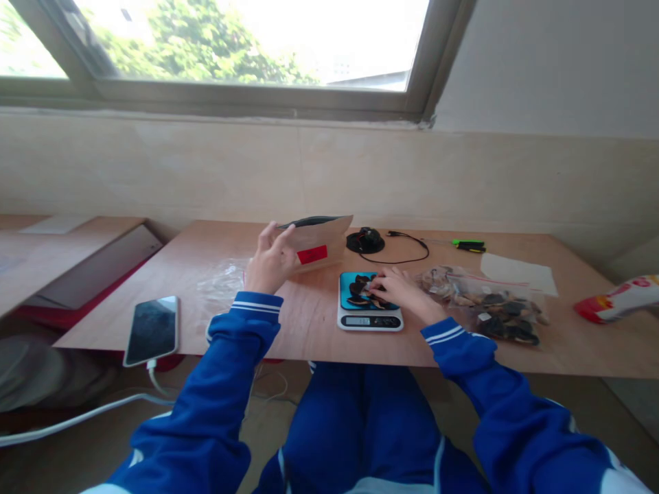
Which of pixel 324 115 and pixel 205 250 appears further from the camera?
pixel 205 250

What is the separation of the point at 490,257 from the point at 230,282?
71.3 centimetres

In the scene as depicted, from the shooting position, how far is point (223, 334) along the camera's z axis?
0.281 meters

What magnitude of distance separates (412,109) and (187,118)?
1.647 ft

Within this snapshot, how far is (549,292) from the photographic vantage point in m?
0.501

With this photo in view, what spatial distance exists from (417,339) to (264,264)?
350 millimetres

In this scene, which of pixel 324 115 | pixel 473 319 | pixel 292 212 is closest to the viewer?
pixel 473 319

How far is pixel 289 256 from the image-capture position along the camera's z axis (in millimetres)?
381

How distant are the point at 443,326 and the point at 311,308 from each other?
0.271m

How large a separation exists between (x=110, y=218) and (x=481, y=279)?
1124 mm

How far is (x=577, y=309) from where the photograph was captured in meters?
0.456

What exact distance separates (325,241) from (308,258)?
7.2cm

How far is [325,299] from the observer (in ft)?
1.668

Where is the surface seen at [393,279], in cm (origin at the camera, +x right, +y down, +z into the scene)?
(11.9, 8.1, 40.1)

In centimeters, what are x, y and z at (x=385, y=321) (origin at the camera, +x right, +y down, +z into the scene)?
(11.6, 20.3, 44.2)

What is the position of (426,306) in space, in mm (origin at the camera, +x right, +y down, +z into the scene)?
(155, 126, 341)

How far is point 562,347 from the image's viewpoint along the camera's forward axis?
1.303ft

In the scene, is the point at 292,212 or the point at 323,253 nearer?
the point at 323,253

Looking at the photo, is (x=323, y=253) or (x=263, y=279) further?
(x=323, y=253)

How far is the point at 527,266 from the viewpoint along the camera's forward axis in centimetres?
58.0

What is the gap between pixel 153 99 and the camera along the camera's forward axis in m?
0.501

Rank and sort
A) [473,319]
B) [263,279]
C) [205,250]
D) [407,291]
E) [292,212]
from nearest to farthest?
[263,279] < [407,291] < [473,319] < [205,250] < [292,212]

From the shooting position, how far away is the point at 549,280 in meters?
0.534
